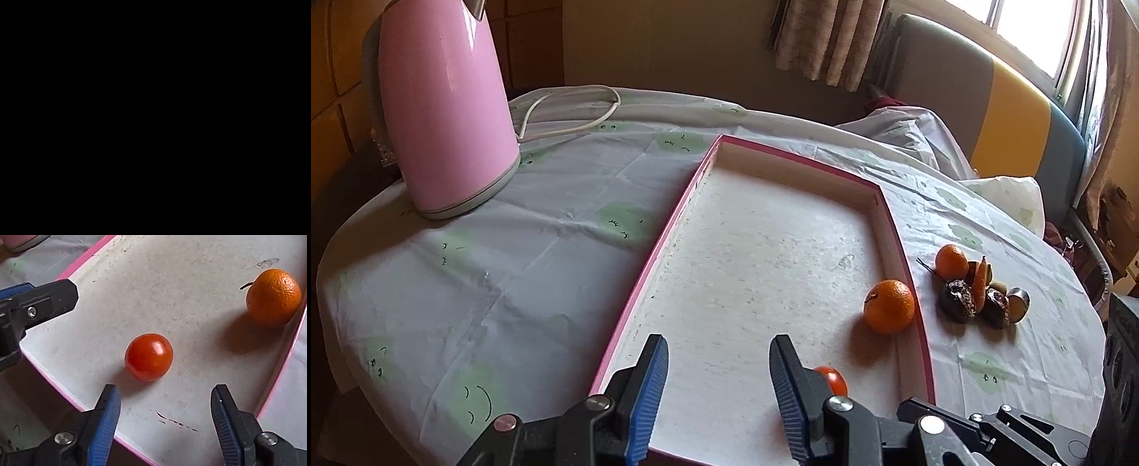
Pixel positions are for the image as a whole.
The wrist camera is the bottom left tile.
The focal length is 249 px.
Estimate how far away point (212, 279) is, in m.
0.205
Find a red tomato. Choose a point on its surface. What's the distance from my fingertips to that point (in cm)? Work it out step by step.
Where the fingertips would meet: at (167, 394), depth ≈ 12.9 cm
Red tomato: at (148, 356), depth ≈ 13.8 cm
Ahead = object depth − fingertip depth = 13.8 − 12.9 = 0.9 cm
Right of the fingertips ≈ -1.0 cm
Down from the fingertips ≈ -1.9 cm
Distance = √(ahead² + right² + down²) = √(0.9² + (-1.0)² + (-1.9)²) = 2.3 cm
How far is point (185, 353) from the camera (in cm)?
16.7
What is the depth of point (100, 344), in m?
0.186
